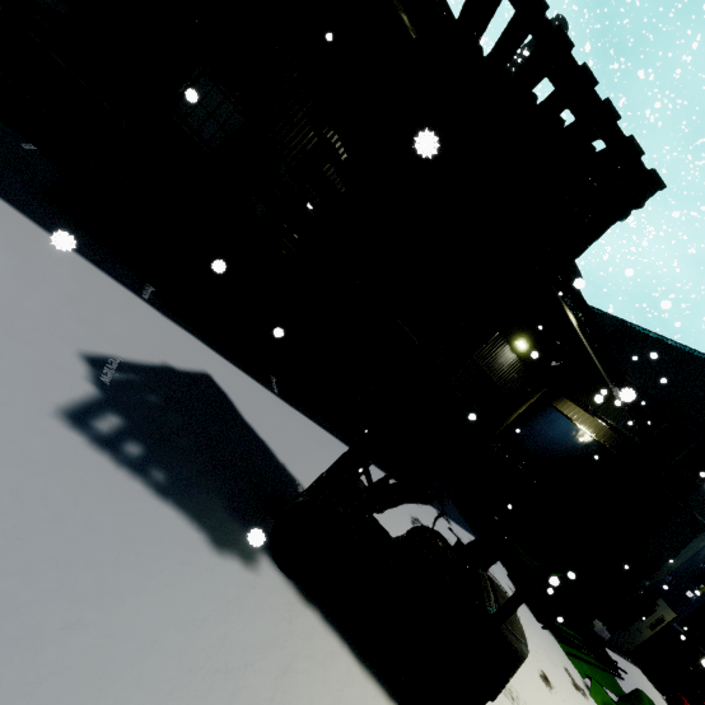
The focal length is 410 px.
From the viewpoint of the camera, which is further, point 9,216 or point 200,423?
point 9,216

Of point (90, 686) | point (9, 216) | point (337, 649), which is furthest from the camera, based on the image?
point (9, 216)

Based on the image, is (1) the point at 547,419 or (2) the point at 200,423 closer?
(2) the point at 200,423

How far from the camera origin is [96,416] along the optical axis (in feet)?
11.3

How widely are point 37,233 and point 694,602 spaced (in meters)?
22.6

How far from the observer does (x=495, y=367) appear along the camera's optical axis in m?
16.6

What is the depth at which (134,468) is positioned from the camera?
3.28 m

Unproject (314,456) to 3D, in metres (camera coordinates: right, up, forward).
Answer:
(-0.58, -1.68, 6.41)

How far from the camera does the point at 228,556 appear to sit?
10.9 feet

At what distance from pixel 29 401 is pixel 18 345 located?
66 centimetres

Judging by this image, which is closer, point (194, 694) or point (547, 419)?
point (194, 694)

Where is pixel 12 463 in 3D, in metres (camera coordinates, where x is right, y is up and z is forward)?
(-2.08, -0.70, 2.57)

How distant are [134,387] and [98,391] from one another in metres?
0.46

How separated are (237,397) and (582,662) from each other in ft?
34.1

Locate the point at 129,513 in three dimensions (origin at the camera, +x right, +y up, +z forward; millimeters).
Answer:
(-1585, -1164, 2924)

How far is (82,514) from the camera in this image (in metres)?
2.64

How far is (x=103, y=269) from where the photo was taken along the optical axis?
5790 millimetres

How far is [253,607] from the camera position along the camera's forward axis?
10.1 ft

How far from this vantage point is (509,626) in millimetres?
3415

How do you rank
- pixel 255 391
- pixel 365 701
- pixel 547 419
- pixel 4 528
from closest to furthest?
1. pixel 4 528
2. pixel 365 701
3. pixel 255 391
4. pixel 547 419

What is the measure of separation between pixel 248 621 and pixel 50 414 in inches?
83.7

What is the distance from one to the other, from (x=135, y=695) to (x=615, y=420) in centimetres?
1819

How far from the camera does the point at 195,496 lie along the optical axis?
3566 millimetres
